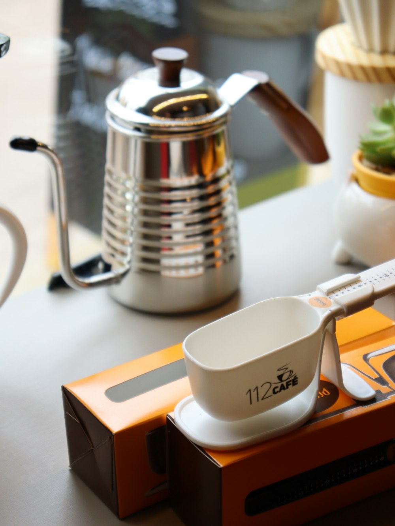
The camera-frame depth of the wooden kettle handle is 833 mm.
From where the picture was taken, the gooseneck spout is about 757 mm away.
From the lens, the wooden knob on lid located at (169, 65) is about 745 mm away.
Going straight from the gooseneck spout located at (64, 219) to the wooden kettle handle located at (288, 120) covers 218 mm.
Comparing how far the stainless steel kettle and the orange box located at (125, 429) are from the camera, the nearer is the orange box.
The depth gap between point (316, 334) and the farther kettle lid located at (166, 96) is 152 mm.
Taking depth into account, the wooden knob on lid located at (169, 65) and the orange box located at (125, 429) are 290 mm apart.
